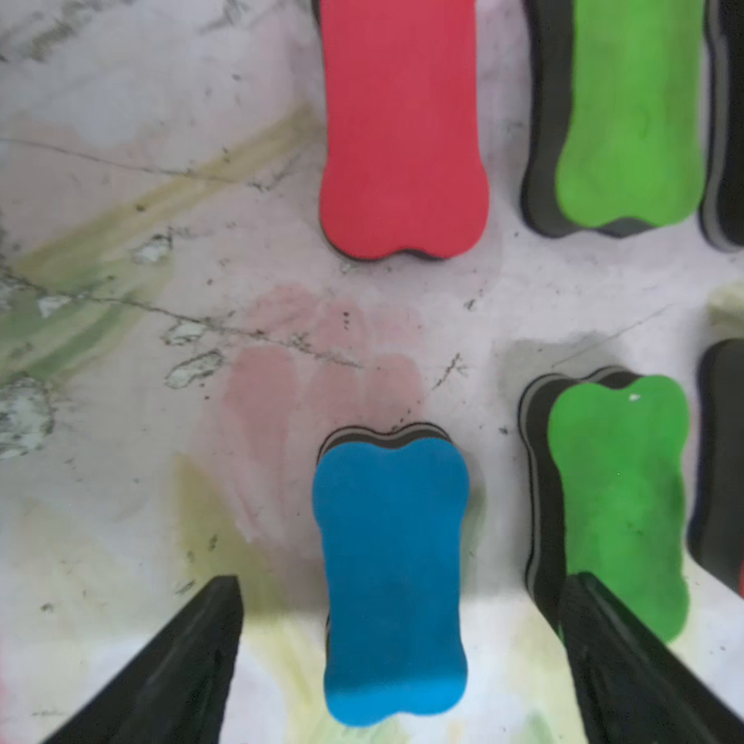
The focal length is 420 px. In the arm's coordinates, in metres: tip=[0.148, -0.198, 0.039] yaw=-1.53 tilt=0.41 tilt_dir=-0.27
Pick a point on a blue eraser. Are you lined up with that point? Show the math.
Blue eraser: at (390, 484)
Spot straight below the gripper: (397, 577)
Offset right in the image ≈ -0.002 m
Offset up in the image ≈ 0.023 m
Image right, in the arm's axes = (cos(yaw), sin(yaw)) = (cos(-1.53), sin(-1.53)) = (0.041, -0.999)
Image up, in the arm's axes = (-sin(yaw), cos(yaw)) = (0.999, 0.041)
Move = offset right × image right + offset up × image up = -0.002 × (0.041, -0.999) + 0.023 × (0.999, 0.041) = (0.023, 0.003) m
Target = tip + move = (0.148, -0.198) + (0.023, 0.003) = (0.171, -0.195) m
Distance to move = √(0.023² + 0.003²) = 0.023 m
Lined up (within 0.02 m)? 0.023 ≥ 0.02, so no
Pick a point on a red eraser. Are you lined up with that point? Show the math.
Red eraser: at (403, 197)
Spot straight below the gripper: (397, 577)
Offset right in the image ≈ 0.000 m
Offset up in the image ≈ 0.085 m
Image right, in the arm's axes = (cos(yaw), sin(yaw)) = (cos(-1.53), sin(-1.53)) = (0.041, -0.999)
Image up, in the arm's axes = (-sin(yaw), cos(yaw)) = (0.999, 0.041)
Move = offset right × image right + offset up × image up = 0.000 × (0.041, -0.999) + 0.085 × (0.999, 0.041) = (0.085, 0.003) m
Target = tip + move = (0.148, -0.198) + (0.085, 0.003) = (0.233, -0.195) m
Distance to move = √(0.085² + 0.003²) = 0.085 m
Lined up (within 0.02 m)? 0.085 ≥ 0.02, so no
